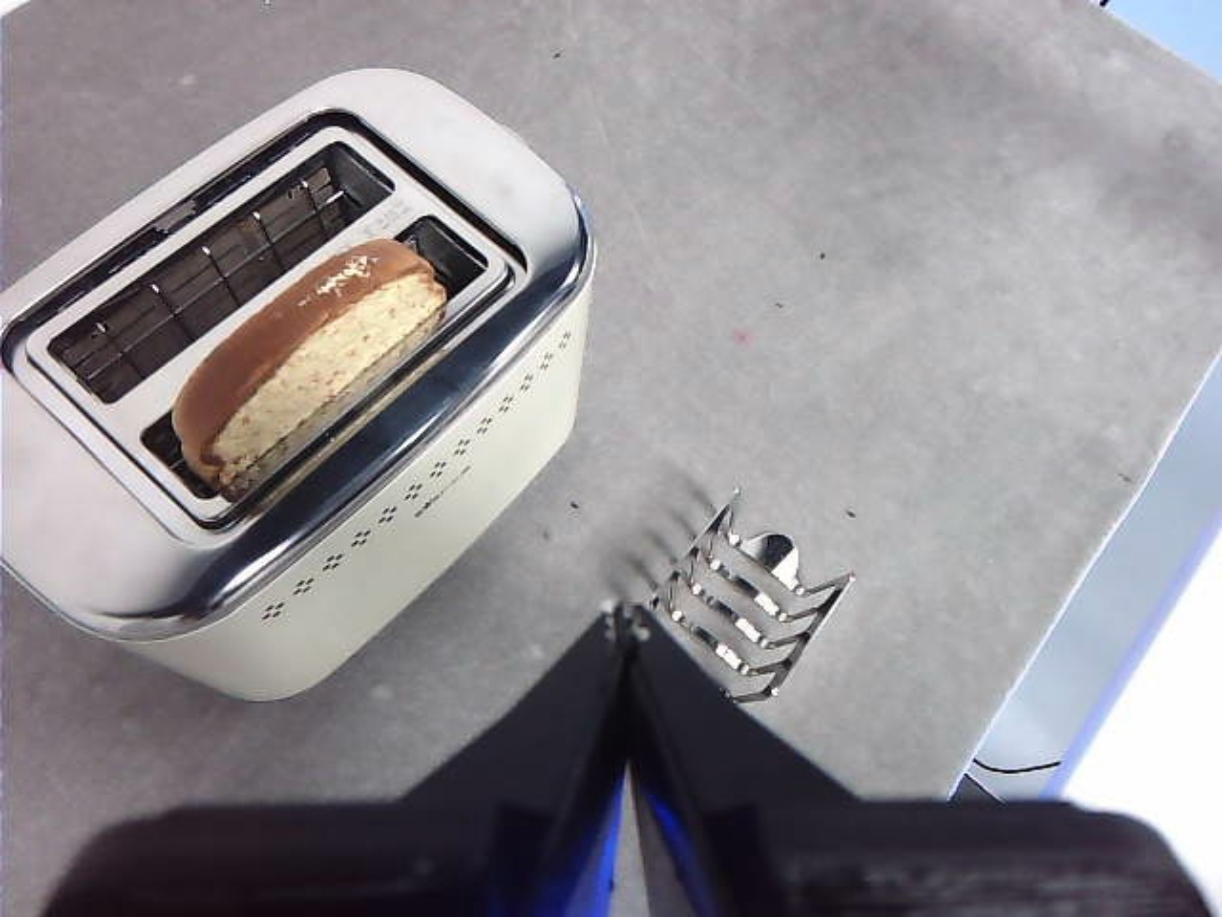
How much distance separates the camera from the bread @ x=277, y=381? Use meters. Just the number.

0.276

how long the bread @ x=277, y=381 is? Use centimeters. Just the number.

10.2

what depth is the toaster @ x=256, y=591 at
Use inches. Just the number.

11.9

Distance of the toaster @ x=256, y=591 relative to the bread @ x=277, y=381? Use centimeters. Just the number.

7.7

